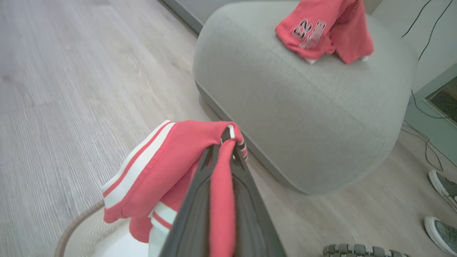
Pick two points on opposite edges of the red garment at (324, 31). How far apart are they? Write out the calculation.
True size ≈ 17.9 cm
Opposite edges: (275, 31), (368, 31)
Apparent size = 368 − 275 = 93 px
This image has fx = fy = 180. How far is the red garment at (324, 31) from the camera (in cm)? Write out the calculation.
Depth = focal length × true size ÷ apparent size = 180 × 17.9 ÷ 93 = 34.6 cm
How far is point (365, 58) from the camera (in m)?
0.40
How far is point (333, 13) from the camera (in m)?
0.32
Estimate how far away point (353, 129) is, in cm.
32.6
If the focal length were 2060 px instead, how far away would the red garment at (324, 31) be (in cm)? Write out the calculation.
Depth = focal length × true size ÷ apparent size = 2060 × 17.9 ÷ 93 = 396.5 cm
